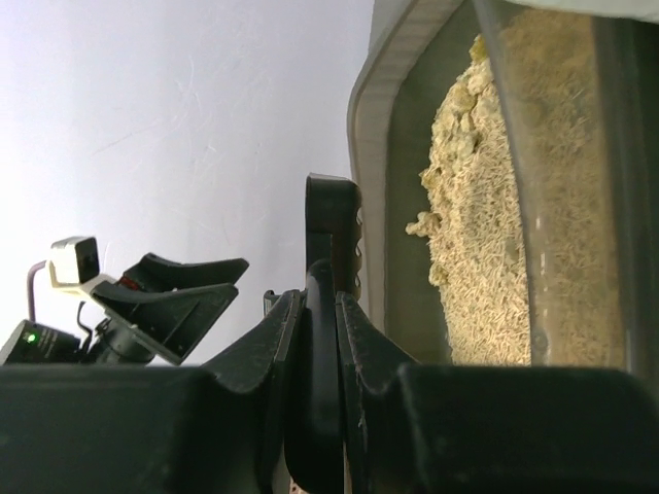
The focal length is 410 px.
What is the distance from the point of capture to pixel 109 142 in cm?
69.7

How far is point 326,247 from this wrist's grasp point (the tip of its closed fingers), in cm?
3.5

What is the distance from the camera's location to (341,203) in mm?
188

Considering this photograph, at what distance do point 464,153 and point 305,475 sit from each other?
30.3 centimetres

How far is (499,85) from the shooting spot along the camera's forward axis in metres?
0.19

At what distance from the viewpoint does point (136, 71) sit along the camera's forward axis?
26.78 inches

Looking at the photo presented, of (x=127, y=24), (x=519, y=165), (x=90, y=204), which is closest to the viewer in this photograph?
(x=519, y=165)

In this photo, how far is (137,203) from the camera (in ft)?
2.40

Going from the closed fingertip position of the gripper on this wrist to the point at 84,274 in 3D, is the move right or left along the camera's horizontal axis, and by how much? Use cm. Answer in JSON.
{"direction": "left", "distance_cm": 22.9}

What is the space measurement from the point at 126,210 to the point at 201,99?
0.793 ft

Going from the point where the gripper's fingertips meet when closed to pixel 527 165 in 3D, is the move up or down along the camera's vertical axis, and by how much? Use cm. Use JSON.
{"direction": "up", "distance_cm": 5.6}

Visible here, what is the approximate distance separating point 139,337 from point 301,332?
0.947ft

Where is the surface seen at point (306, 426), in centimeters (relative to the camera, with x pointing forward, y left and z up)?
(8.9, 0.4, -3.9)

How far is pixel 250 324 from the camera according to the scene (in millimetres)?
829

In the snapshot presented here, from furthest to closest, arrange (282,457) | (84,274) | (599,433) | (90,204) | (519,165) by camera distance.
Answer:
(90,204) > (84,274) > (519,165) > (282,457) > (599,433)

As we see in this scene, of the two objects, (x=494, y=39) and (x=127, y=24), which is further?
(x=127, y=24)

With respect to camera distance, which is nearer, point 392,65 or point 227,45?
point 392,65

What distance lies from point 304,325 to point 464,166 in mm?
267

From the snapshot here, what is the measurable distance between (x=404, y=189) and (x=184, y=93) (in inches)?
19.18

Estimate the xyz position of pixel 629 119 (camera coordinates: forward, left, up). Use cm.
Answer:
(16.8, -12.9, 5.6)

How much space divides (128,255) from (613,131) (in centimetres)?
76.0

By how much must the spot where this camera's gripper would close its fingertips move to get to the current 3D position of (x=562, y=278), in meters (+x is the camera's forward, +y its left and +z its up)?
(0.018, -0.102, 0.007)

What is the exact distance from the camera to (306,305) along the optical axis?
131 millimetres

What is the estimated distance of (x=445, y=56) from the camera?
0.34 m

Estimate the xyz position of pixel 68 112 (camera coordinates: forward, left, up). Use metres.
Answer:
(0.673, 0.430, 0.234)

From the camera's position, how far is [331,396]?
9.4cm

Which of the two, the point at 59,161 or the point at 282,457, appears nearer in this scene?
the point at 282,457
